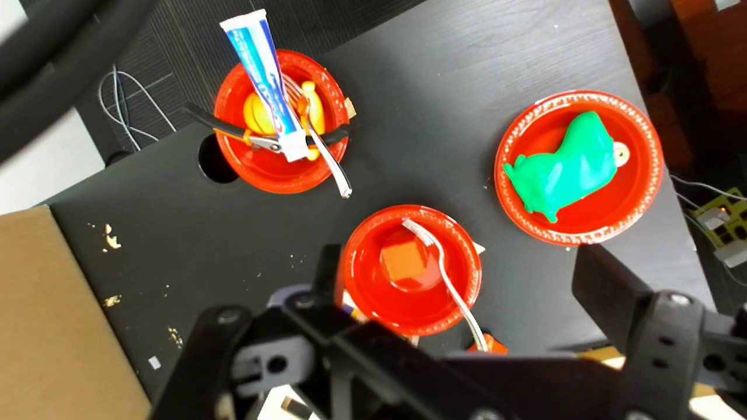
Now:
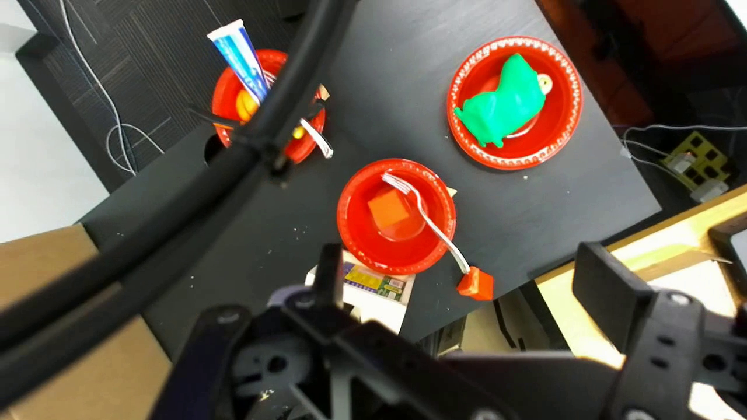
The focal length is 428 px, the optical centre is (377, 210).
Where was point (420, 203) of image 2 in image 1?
[442, 259]
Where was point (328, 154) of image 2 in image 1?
[345, 193]
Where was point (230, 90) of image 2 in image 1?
[238, 92]
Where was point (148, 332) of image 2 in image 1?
[111, 334]
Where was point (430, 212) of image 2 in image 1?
[452, 270]
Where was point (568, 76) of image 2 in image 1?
[650, 150]
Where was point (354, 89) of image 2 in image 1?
[387, 112]
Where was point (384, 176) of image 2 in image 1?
[405, 222]
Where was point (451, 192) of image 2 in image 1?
[479, 251]
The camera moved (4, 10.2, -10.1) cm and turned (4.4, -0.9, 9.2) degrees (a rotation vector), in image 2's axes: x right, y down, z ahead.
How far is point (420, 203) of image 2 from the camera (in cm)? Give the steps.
In image 1: (442, 259)
Lens distortion: small
Corrected for the turn = (442, 259) rotated by (-4.4, 0.9, -9.2) degrees = (459, 281)
Disparity in y = 281 - 203 = 78 px
Pixels from centre = 281 - 210 = 71 px
Depth = (focal length * move down - pixels from centre * move ahead) / disparity = (428 * 10.2 - 71 * (-10.1)) / 78 = (4365.6 - (-717.1)) / 78 = 5082.7 / 78 = 65.2 cm
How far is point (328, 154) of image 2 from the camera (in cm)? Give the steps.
In image 1: (345, 193)
Lens distortion: small
Corrected for the turn = (345, 193) rotated by (-4.4, 0.9, -9.2) degrees = (352, 231)
Disparity in y = 231 - 154 = 77 px
Pixels from centre = 231 - 210 = 21 px
Depth = (focal length * move down - pixels from centre * move ahead) / disparity = (428 * 10.2 - 21 * (-10.1)) / 77 = (4365.6 - (-212.1)) / 77 = 4577.7 / 77 = 59.5 cm
